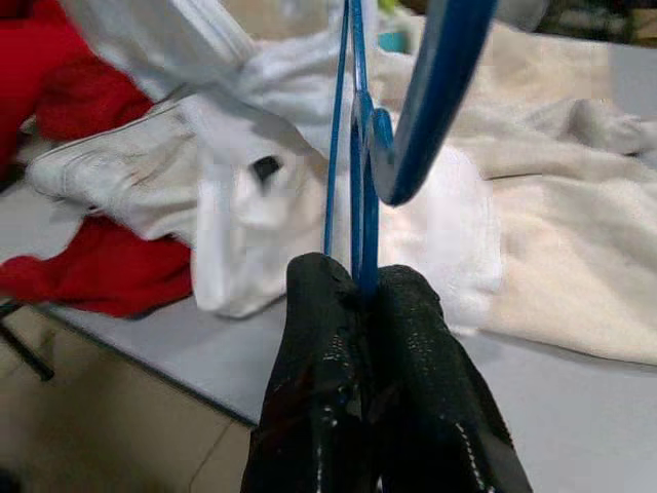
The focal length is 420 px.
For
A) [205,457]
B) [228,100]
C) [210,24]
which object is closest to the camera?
[210,24]

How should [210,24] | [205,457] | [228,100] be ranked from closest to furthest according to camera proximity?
1. [210,24]
2. [228,100]
3. [205,457]

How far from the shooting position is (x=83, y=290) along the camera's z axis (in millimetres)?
237

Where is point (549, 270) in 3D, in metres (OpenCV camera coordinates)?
(0.142, 0.017, 0.259)

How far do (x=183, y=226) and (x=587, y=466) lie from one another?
0.250m

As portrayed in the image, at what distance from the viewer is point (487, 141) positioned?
1.089 feet

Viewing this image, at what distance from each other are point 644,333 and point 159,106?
36.6 centimetres

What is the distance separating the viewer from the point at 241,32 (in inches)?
9.17

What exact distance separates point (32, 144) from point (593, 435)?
1.541 ft

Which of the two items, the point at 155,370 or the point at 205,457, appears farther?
the point at 205,457

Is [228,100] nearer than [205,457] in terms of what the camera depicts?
Yes

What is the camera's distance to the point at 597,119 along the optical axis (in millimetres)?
380

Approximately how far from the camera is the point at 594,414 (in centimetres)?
21.5

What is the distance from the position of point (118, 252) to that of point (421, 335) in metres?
0.241

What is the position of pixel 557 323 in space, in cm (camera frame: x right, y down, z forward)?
(13.7, 4.6, 24.1)

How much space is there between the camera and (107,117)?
1.066 ft

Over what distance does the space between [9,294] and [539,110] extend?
44.9 cm

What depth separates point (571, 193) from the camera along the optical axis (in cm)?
29.4

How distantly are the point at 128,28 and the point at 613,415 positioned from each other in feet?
1.191

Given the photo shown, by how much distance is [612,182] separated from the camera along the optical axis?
291mm

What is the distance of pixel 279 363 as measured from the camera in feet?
0.219

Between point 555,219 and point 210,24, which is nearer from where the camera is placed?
point 210,24

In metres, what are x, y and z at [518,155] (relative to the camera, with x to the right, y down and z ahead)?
(0.150, -0.069, 0.317)
